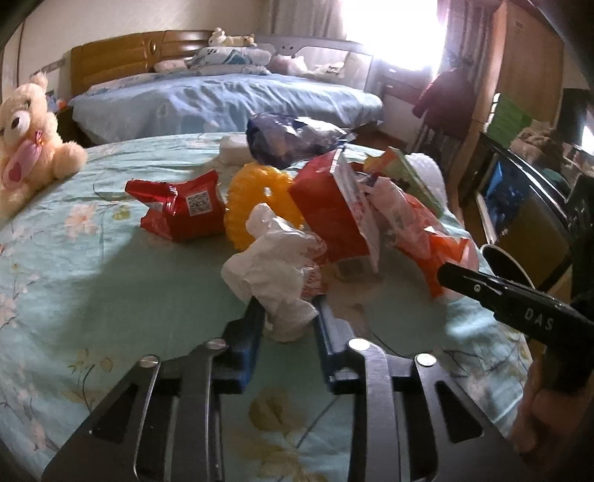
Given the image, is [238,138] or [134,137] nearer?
[238,138]

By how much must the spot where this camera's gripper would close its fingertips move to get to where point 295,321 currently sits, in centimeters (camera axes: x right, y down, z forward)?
(0.5, 0.0, -3.1)

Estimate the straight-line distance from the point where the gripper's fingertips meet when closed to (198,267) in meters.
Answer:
0.073

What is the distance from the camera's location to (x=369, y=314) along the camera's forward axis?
14.8cm

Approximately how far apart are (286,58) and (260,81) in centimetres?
169.5

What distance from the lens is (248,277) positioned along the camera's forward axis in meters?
0.102

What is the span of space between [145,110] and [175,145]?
0.238 metres

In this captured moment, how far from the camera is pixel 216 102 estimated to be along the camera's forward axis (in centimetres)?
45.1

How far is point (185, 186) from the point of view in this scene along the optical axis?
0.153 meters

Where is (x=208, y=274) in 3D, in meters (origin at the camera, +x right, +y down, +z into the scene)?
(-0.056, 0.022, 0.158)

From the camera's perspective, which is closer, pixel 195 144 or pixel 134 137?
pixel 195 144

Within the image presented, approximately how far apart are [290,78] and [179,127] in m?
1.539

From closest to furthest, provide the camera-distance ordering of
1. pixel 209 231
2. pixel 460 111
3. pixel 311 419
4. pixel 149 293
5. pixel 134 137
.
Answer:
pixel 311 419, pixel 149 293, pixel 209 231, pixel 134 137, pixel 460 111

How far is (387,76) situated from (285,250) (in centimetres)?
284.8

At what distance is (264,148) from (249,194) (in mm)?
66

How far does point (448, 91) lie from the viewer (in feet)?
4.226

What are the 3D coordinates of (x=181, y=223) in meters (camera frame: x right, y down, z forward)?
(-0.076, -0.015, 0.155)

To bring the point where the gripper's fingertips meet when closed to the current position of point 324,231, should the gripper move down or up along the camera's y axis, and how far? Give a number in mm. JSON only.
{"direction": "up", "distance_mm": 42}

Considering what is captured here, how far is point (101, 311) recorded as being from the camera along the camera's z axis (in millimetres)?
116

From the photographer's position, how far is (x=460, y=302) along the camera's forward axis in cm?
16.4

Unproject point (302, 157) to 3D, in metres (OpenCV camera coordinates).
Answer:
(0.016, -0.080, 0.200)

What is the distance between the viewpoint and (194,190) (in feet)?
0.496

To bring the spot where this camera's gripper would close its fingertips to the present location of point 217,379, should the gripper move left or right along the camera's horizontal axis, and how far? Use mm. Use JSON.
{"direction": "left", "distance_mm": 22}

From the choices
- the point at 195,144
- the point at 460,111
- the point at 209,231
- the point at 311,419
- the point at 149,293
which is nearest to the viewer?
the point at 311,419

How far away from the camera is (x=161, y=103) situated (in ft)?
1.292

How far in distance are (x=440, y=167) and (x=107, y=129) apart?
273.8 centimetres

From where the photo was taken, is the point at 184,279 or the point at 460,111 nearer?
the point at 184,279
